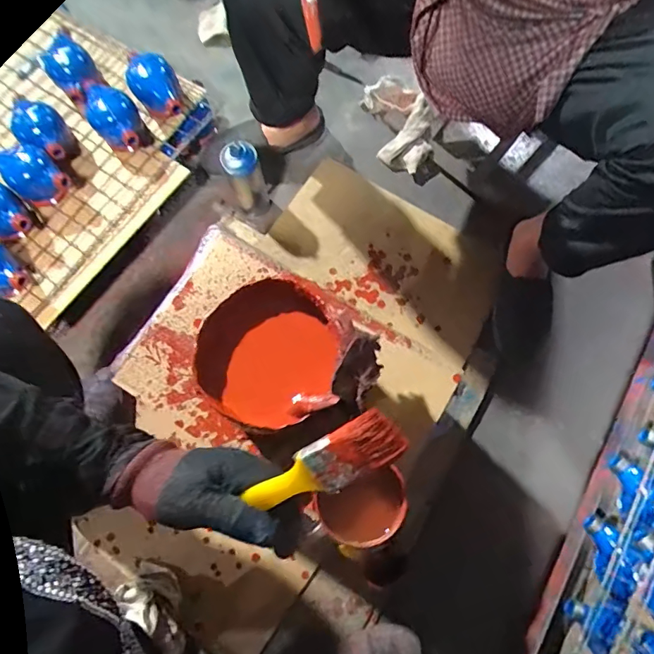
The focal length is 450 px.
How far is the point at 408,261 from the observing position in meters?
0.880

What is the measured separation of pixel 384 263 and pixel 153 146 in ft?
1.574

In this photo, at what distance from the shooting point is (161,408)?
586 millimetres

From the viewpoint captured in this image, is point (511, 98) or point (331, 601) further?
point (331, 601)

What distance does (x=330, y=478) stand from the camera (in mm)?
294

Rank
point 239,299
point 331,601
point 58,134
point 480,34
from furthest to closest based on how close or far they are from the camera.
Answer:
point 58,134 > point 331,601 > point 480,34 > point 239,299

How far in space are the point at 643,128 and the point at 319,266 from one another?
1.773 ft

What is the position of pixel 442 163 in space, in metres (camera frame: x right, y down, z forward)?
(0.243, -0.345, 0.957)

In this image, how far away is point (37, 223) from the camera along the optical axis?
82.1 cm

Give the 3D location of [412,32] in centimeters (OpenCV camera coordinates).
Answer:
(11.7, -40.1, 61.9)

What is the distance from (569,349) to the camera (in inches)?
33.40

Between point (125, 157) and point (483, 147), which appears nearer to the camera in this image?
point (125, 157)

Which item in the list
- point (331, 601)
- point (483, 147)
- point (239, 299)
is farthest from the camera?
point (483, 147)

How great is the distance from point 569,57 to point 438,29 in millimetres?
177

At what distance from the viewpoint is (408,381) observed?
0.585 meters

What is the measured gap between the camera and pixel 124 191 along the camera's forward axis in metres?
0.815

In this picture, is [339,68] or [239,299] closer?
[239,299]

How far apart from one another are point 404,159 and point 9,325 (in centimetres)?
75.0

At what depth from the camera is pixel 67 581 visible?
0.234m

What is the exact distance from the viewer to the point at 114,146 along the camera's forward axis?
32.15 inches

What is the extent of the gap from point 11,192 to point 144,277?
0.848 ft

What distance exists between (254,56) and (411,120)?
0.415 metres

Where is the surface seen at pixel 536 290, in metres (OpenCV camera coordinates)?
(0.383, -0.066, 0.830)
